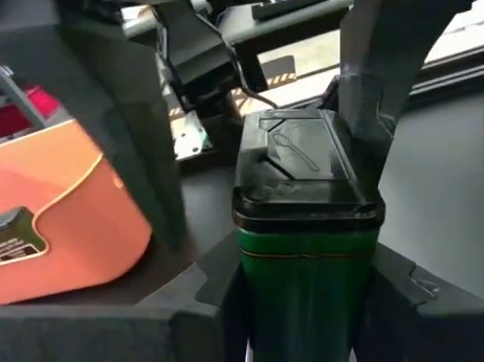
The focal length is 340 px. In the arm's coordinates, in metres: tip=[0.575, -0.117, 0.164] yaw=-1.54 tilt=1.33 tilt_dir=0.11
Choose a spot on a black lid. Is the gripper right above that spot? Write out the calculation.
Black lid: pixel (304, 193)
Where the gripper would land: (295, 236)
Offset right in the image ≈ 0.009 m
Offset up in the image ≈ -0.022 m (as if seen from straight overhead; perspective puts the point's pixel above the landing spot)
Image right, in the arm's axes = (cos(yaw), sin(yaw)) = (cos(-1.54), sin(-1.54)) = (0.031, -1.000)
Image up, in the arm's axes = (-sin(yaw), cos(yaw)) = (1.000, 0.031)
Move = offset right × image right + offset up × image up = 0.009 × (0.031, -1.000) + (-0.022) × (1.000, 0.031) = (-0.022, -0.010) m
New position = tip + move = (0.575, -0.117) + (-0.022, -0.010) = (0.553, -0.127) m
Length of the move = √((-0.022)² + (-0.010)²) = 0.024 m
Lined up (within 0.02 m)? 0.024 ≥ 0.02, so no
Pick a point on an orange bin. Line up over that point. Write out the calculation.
Orange bin: pixel (45, 173)
Where the gripper would land: (295, 236)
Offset right in the image ≈ -0.331 m
Offset up in the image ≈ 0.284 m
Image right, in the arm's axes = (cos(yaw), sin(yaw)) = (cos(-1.54), sin(-1.54)) = (0.031, -1.000)
Image up, in the arm's axes = (-sin(yaw), cos(yaw)) = (1.000, 0.031)
Move = offset right × image right + offset up × image up = -0.331 × (0.031, -1.000) + 0.284 × (1.000, 0.031) = (0.274, 0.340) m
New position = tip + move = (0.575, -0.117) + (0.274, 0.340) = (0.849, 0.223) m
Length of the move = √(0.274² + 0.340²) = 0.437 m
Lined up already (within 0.02 m)? 0.437 ≥ 0.02, so no
